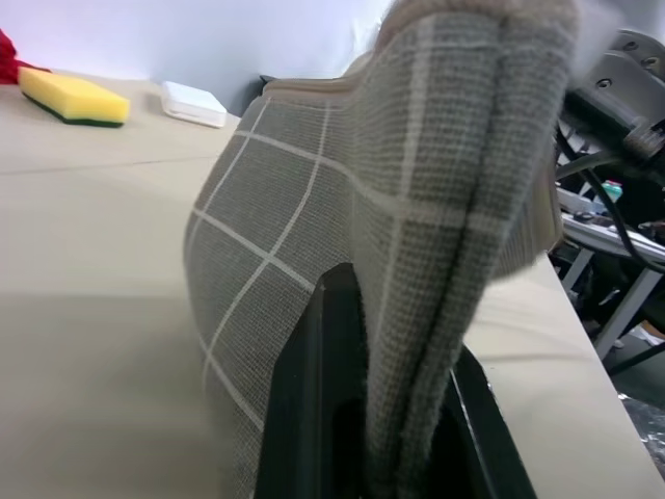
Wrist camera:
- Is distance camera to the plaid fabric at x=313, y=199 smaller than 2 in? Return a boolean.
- false
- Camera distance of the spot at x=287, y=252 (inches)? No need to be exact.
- 4 in
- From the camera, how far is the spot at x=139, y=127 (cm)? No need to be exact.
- 48 cm
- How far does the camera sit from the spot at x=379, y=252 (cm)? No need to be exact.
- 6 cm
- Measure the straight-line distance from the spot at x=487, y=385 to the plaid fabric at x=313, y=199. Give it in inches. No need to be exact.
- 3 in
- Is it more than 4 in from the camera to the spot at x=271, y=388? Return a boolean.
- false
